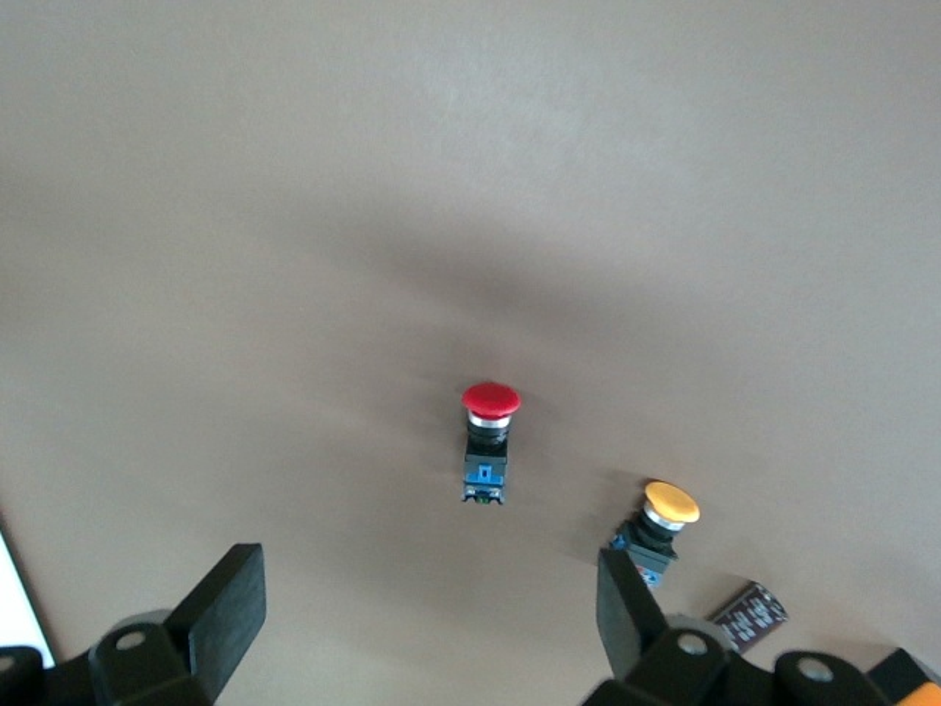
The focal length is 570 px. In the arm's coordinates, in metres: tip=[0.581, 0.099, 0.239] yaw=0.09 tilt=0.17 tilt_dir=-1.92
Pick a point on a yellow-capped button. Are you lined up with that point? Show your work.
Yellow-capped button: pixel (666, 512)
Spot straight below the gripper: (479, 349)
Offset right in the image ≈ 0.129 m
Offset up in the image ≈ -0.107 m
Image right, in the arm's axes = (cos(yaw), sin(yaw)) = (cos(0.09), sin(0.09)) = (0.996, 0.090)
Image up, in the arm's axes = (-sin(yaw), cos(yaw)) = (-0.090, 0.996)
Move = offset right * image right + offset up * image up = 0.129 * (0.996, 0.090) + (-0.107) * (-0.090, 0.996) = (0.138, -0.095) m
New position = tip + move = (0.581, 0.099) + (0.138, -0.095) = (0.719, 0.004) m
Distance to move = sqrt(0.138^2 + (-0.095)^2) = 0.168 m
Lined up (within 0.02 m)? 0.168 >= 0.02, so no
